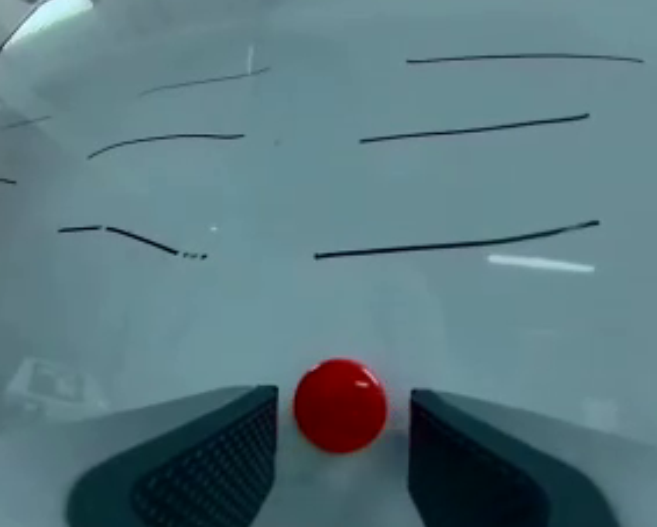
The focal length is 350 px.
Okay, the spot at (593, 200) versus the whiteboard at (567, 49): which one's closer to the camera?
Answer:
the spot at (593, 200)
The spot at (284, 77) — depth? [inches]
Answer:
7.3 inches
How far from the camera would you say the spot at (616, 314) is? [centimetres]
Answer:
10.2 centimetres
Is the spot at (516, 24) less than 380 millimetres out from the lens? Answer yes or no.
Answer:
yes
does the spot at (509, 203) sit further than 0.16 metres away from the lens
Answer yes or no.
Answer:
no
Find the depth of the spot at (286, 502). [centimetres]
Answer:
12.3 centimetres
